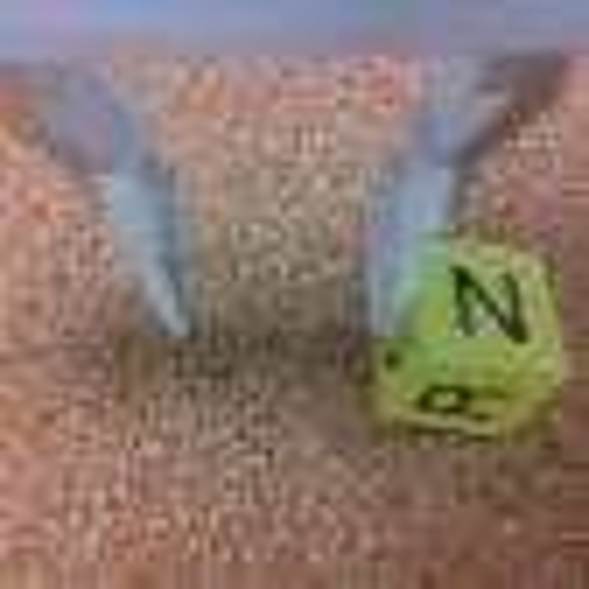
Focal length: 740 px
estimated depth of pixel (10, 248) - 22.6 cm.
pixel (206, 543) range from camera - 17.7 cm.
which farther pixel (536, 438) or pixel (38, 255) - Pixel (38, 255).
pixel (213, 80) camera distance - 26.7 cm.
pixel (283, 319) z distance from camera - 21.1 cm.
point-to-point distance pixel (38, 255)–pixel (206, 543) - 10.3 cm.
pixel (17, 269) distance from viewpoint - 22.1 cm.
